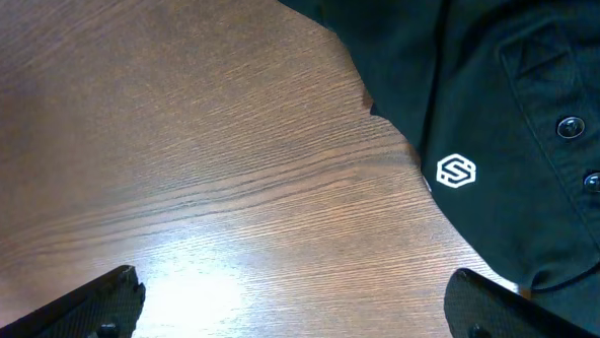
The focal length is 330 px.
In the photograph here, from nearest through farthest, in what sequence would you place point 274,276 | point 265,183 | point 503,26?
point 503,26
point 265,183
point 274,276

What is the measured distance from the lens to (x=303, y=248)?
0.273m

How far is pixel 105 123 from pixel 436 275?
0.301 m

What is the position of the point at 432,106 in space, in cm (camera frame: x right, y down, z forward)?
(7.5, -3.6, 18.6)

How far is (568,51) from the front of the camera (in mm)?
160

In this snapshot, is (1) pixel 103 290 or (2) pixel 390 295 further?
(2) pixel 390 295

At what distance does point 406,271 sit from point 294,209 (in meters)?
0.099

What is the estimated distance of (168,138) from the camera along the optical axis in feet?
0.890

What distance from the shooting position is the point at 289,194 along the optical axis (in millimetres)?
260

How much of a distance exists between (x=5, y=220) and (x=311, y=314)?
1.191ft

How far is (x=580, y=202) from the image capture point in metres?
0.186

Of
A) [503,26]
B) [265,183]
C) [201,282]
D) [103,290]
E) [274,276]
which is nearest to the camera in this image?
[103,290]

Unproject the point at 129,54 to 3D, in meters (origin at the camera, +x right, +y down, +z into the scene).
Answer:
(-0.136, -0.091, 0.255)

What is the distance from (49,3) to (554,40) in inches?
13.82

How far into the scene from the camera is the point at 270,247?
0.923 ft

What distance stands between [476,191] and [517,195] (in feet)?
0.069

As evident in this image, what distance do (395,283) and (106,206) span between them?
27.6 centimetres

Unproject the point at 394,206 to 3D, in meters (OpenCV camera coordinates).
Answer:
(0.069, 0.027, 0.241)

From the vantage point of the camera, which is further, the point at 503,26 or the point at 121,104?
the point at 121,104

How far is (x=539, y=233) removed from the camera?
0.198 metres

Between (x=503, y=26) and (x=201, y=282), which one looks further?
(x=201, y=282)

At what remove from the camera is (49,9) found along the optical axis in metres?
0.261

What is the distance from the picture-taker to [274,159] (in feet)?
0.830
